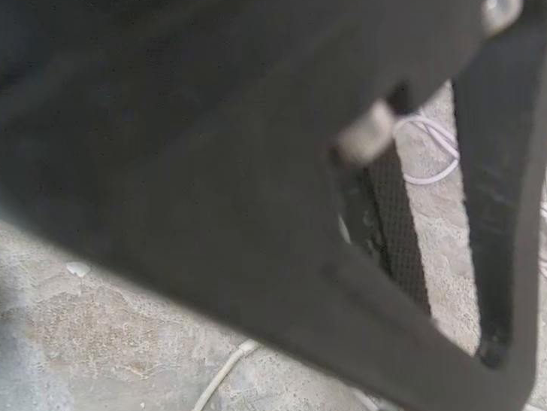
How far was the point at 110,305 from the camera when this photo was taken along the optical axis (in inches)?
10.72

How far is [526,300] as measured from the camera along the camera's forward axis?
0.245 ft

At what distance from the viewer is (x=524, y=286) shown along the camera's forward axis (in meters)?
0.07

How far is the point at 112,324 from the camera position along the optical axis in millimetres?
269

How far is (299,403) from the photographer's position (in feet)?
0.89

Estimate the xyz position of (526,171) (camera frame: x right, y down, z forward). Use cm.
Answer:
(3.5, -0.5, 6.5)

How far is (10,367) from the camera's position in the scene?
0.25m

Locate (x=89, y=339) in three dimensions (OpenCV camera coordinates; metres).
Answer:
(-0.080, 0.058, 0.264)

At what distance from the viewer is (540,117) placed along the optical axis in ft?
0.21

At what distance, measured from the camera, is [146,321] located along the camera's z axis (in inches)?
10.71

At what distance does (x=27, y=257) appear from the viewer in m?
0.27
